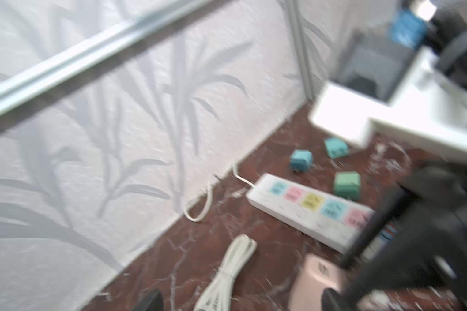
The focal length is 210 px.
If columns are counted from the image's right edge, is the power strip's column number minus the marble's negative or positive?
(1) negative
(2) positive
Answer: 1
Which of the power strip or the marble survives longer if the picture is cropped downward from its top?
(1) the marble
(2) the power strip
Answer: 1
If you nudge a selection box from the power strip to the marble on this image using arrow keys, do you press right or left?
(1) left
(2) right
Answer: 1
